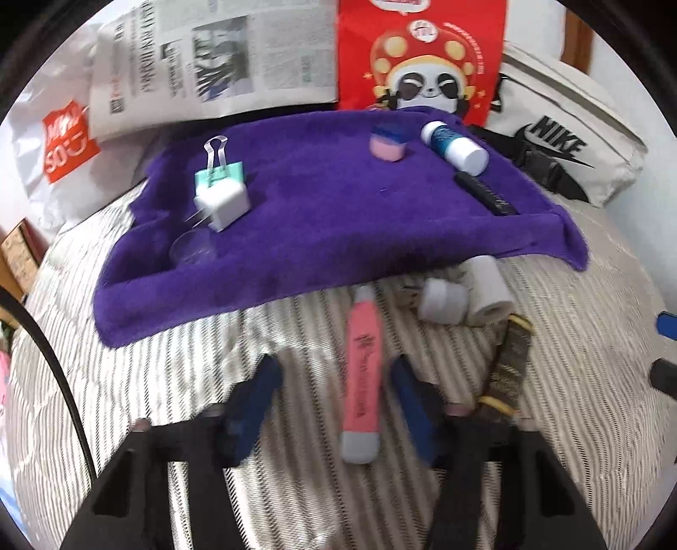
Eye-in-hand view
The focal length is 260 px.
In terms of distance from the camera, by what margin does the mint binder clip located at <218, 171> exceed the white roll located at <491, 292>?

3 inches

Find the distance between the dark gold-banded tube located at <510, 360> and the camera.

4 inches

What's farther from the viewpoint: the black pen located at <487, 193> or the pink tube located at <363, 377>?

The black pen

